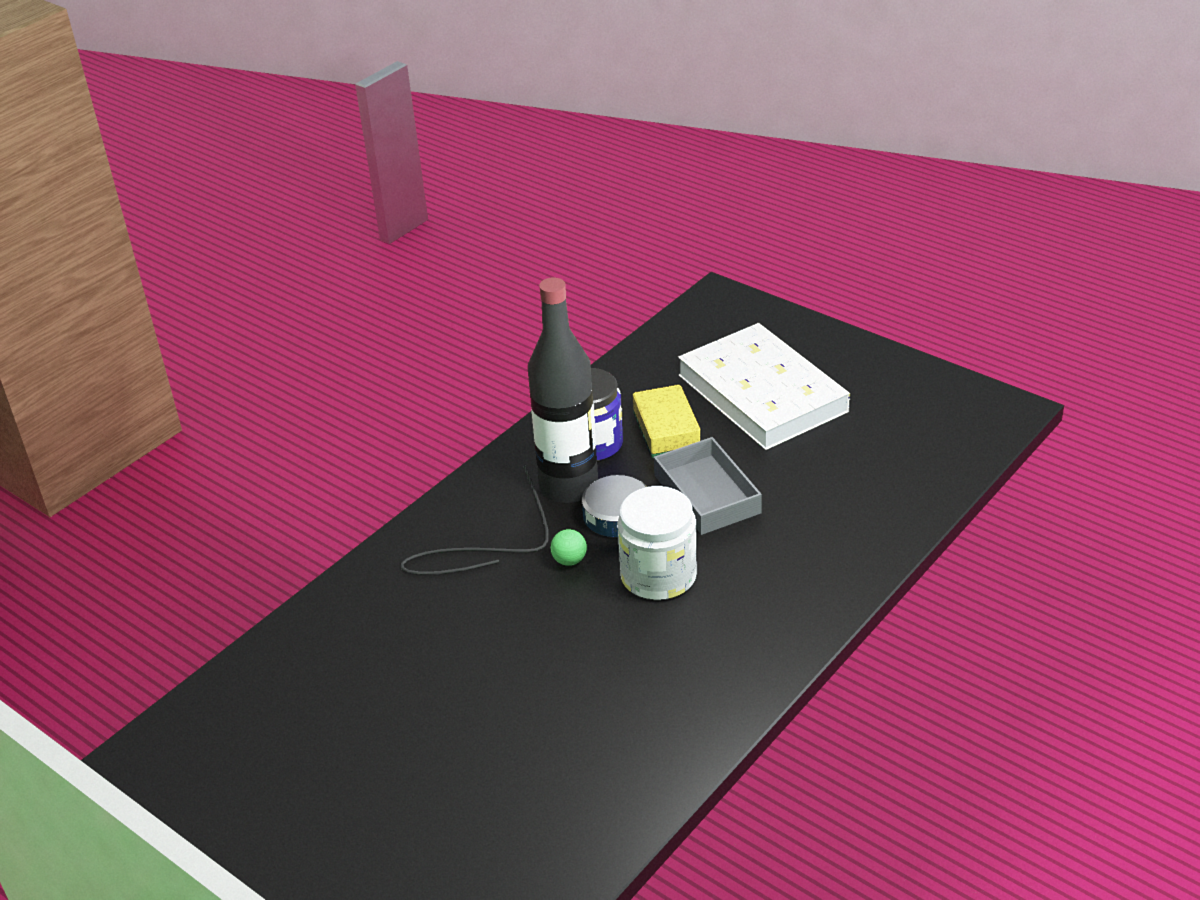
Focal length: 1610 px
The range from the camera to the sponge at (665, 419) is 6.8 ft.
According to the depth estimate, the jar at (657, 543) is 6.0 ft from the camera.
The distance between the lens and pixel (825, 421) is 6.9 ft.
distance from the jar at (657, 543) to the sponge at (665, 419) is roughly 1.0 ft
